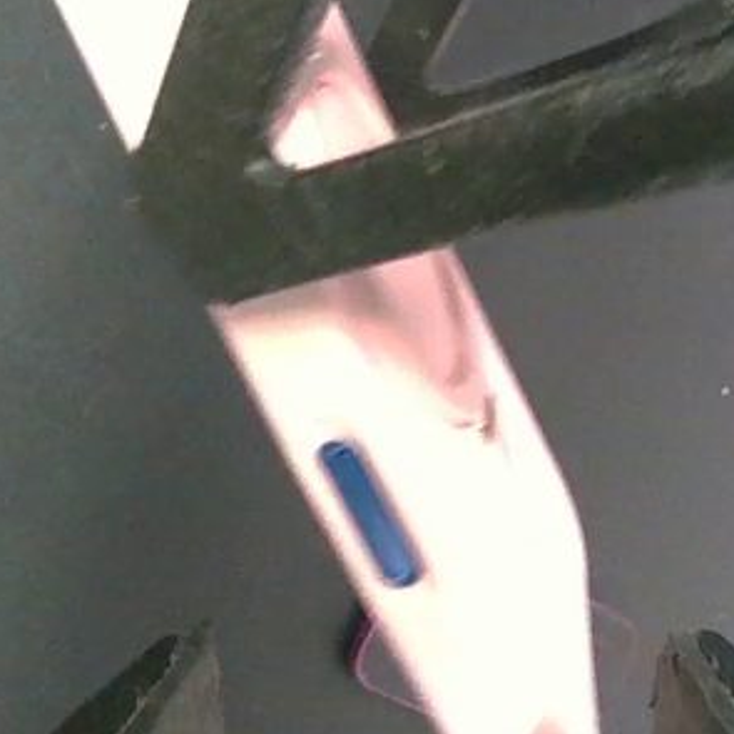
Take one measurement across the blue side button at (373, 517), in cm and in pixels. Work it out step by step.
Physical size ≈ 1.8 cm
Opposite edges: (332, 442), (410, 584)
Apparent size = √((410 − 332)² + (584 − 442)²) = 162 px
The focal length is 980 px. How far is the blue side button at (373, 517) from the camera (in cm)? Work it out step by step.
Depth = focal length × physical size / apparent size = 980 × 1.8 / 162 = 10.9 cm
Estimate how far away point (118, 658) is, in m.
0.305
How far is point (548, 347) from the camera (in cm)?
40.3
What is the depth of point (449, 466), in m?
0.115
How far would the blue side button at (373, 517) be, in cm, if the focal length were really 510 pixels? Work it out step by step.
Depth = focal length × physical size / apparent size = 510 × 1.8 / 162 = 5.7 cm
